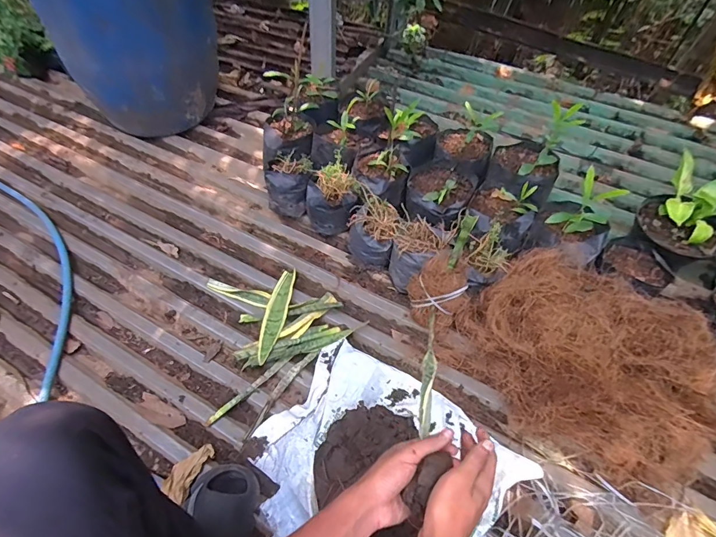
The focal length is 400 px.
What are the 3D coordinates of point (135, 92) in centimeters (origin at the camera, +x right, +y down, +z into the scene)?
(-60.3, -47.2, 106.4)

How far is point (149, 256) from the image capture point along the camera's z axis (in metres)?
0.986

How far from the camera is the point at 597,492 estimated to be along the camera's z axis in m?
0.704

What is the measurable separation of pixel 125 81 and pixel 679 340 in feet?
4.426

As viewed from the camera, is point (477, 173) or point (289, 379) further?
point (477, 173)

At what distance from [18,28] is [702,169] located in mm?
2143

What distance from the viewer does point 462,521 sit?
395mm

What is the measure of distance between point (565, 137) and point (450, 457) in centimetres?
115.7

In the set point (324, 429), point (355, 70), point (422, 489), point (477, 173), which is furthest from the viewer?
point (355, 70)

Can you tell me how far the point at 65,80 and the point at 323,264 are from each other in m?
1.267

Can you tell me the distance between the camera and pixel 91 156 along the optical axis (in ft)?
3.961

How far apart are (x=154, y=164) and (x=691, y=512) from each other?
1460 millimetres

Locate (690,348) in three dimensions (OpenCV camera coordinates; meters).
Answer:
(0.548, 0.137, 0.727)

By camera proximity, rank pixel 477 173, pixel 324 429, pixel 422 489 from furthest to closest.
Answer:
pixel 477 173 → pixel 324 429 → pixel 422 489

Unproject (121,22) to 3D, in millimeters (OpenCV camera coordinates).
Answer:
(-603, -621, 1011)

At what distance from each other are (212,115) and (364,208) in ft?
2.382

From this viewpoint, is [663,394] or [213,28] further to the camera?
[213,28]

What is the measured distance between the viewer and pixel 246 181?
46.36 inches

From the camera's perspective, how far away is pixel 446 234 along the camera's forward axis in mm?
957

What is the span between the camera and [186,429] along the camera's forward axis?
0.729m

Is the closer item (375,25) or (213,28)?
(213,28)

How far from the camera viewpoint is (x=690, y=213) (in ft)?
2.886

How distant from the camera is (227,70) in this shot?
1.497m
